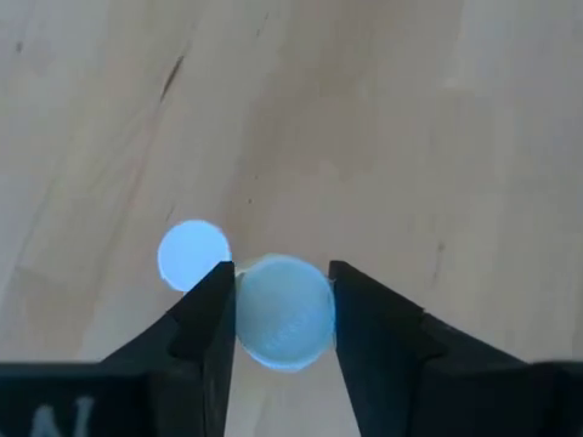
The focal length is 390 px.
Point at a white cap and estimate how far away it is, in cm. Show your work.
Pixel: (286, 310)
Opposite edges: (286, 255), (286, 370)
Span in pixels = 370 - 255 = 115 px
True span ≈ 2.8 cm
Distance from the camera = focal length * true span / span in pixels = 390 * 2.8 / 115 = 9.5 cm
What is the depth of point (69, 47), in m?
0.221
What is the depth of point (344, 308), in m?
0.088
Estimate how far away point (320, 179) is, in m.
0.210
